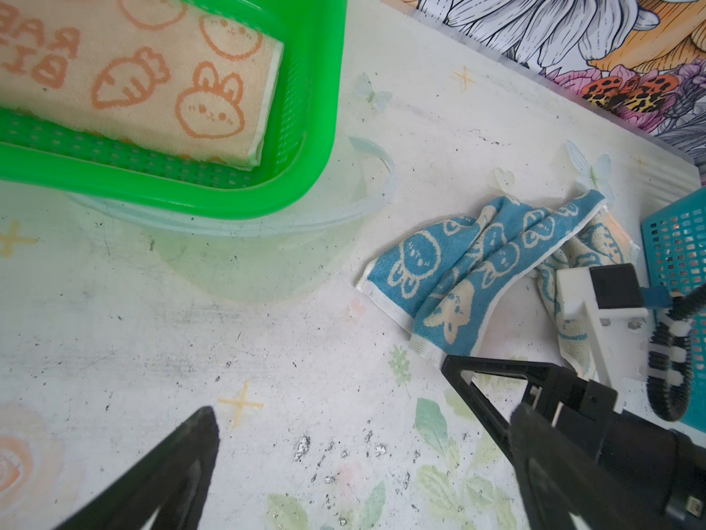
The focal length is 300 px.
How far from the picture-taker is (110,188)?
0.480ft

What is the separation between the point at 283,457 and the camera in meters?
0.240

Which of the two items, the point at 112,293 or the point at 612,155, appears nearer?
the point at 112,293

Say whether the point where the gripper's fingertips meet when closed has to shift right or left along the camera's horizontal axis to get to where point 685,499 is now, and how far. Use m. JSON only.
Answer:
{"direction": "right", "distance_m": 0.166}

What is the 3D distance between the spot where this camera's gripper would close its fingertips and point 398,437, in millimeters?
206

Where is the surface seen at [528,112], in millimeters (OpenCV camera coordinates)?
(253, -205, 411)

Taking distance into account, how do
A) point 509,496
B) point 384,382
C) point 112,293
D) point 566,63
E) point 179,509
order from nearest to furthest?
point 179,509, point 112,293, point 384,382, point 509,496, point 566,63

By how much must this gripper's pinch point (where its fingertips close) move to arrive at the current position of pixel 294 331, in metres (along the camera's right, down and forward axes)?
(-0.053, 0.004, 0.163)

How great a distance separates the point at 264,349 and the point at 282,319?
0.084 ft

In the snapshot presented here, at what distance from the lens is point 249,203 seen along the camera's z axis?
0.167m

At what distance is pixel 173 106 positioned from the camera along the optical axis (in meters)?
0.234

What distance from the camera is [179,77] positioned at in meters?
0.238

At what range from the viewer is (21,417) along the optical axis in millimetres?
197

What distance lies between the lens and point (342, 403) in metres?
0.262

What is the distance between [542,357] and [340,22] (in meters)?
0.380

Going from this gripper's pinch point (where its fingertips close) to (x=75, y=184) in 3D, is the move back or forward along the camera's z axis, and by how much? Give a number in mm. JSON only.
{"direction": "forward", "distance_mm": 47}

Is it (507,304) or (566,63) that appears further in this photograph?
(566,63)

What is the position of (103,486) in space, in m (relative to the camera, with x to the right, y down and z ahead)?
(-0.161, 0.134, 0.204)

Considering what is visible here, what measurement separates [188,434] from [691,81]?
75.2 cm

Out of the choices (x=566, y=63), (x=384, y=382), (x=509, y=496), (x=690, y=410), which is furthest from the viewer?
(x=566, y=63)

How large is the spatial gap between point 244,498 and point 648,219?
62.9cm

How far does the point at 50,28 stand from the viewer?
0.217 meters

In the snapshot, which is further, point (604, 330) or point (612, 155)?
point (612, 155)

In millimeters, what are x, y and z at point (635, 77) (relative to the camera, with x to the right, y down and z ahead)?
(453, -281, 446)

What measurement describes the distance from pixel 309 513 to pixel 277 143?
0.281 meters

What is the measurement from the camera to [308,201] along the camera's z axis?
11.07 inches

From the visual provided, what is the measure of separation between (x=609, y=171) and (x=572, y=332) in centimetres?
29.8
